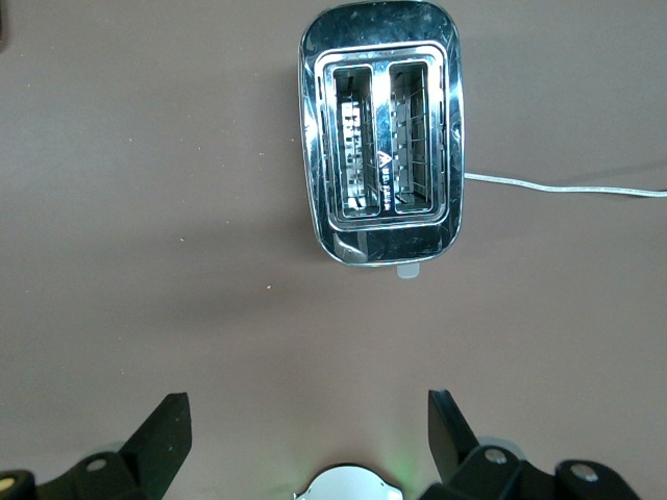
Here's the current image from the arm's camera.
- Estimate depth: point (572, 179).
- 56.7 cm
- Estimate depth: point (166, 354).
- 63.3 cm
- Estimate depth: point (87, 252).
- 59.0 cm
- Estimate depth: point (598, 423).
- 66.2 cm
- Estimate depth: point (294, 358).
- 63.6 cm
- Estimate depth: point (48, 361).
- 63.6 cm
